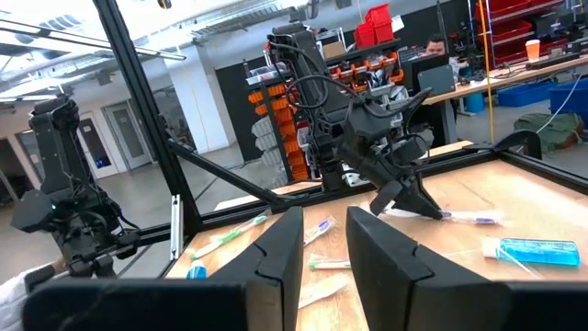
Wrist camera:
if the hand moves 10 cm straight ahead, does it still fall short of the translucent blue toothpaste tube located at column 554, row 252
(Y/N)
Y
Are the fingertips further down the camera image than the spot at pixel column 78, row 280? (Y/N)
N
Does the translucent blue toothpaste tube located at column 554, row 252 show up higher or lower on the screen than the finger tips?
lower
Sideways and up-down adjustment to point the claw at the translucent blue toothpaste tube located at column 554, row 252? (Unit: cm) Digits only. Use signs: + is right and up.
(+28.1, -15.0)
